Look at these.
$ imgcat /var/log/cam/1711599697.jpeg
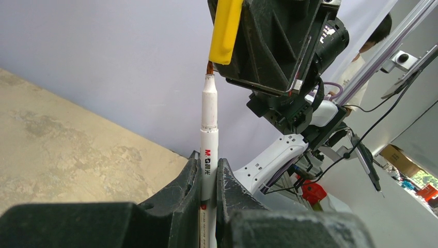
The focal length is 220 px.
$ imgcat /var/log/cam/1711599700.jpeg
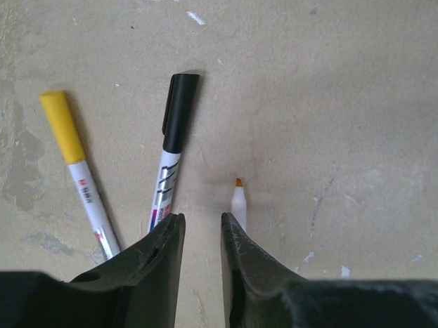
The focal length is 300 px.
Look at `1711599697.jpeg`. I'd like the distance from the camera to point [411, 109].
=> I'd estimate 267.5 cm.
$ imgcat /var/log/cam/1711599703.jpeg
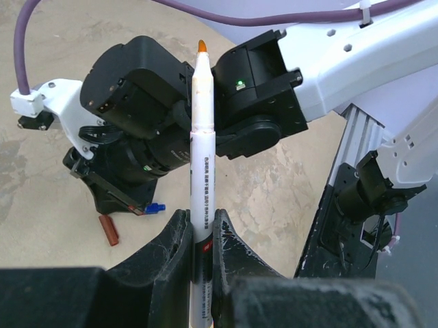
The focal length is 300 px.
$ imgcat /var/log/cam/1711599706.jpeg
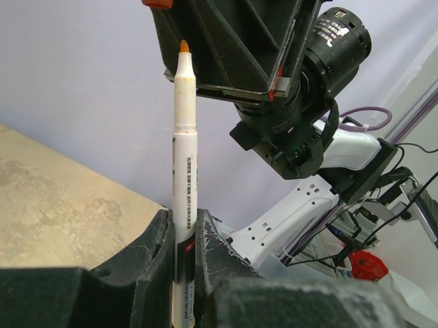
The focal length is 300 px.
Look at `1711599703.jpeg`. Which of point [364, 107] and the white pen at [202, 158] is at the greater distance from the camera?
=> Point [364, 107], by depth.
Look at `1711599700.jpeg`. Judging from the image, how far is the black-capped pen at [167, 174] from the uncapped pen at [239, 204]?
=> The distance is about 4.3 cm.
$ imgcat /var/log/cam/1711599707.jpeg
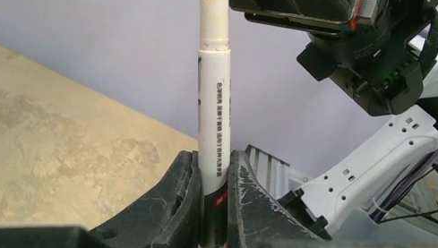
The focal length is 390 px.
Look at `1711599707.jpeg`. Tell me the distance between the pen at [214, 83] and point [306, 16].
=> ~6.2 cm
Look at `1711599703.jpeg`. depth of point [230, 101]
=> 22.3 cm.
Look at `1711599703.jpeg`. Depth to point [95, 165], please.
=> Its depth is about 28.2 cm.
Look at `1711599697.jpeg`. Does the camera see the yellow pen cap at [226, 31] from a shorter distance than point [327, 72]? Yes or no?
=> yes
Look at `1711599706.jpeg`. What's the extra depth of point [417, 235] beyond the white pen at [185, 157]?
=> 270.5 cm.
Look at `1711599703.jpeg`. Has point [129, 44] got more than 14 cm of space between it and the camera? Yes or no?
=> yes
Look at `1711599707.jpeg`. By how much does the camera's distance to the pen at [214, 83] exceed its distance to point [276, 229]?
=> It's 3.3 cm deeper.
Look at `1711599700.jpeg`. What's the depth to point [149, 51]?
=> It's about 15.4 cm away.
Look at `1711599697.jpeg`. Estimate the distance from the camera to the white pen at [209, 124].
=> I'd estimate 11.6 cm.
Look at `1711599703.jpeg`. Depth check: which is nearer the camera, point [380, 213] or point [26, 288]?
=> Point [26, 288], by the look of it.
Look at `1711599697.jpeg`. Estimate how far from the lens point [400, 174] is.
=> The depth is 258.0 cm.
